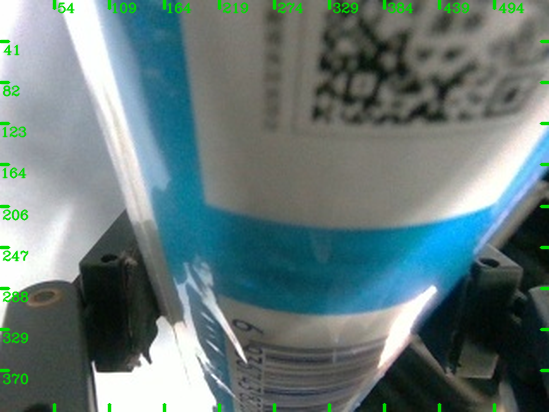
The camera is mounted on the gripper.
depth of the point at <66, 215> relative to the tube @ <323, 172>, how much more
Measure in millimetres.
57
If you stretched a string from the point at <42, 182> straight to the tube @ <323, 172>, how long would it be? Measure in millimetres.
80
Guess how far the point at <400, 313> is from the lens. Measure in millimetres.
65
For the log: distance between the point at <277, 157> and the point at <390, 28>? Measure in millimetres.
16
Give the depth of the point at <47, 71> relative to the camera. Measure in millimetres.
76
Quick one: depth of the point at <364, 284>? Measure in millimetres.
55
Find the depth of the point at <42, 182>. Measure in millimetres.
89
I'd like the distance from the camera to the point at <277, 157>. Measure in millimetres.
40
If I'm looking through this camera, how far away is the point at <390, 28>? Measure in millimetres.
33
